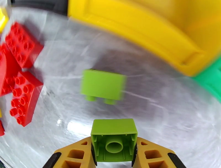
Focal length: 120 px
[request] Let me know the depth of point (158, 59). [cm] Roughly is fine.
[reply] 11cm
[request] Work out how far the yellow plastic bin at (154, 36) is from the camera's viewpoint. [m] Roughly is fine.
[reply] 0.07m
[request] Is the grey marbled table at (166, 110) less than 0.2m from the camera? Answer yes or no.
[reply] Yes
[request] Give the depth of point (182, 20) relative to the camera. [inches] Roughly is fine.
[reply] 4in
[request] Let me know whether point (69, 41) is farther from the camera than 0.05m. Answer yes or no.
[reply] Yes
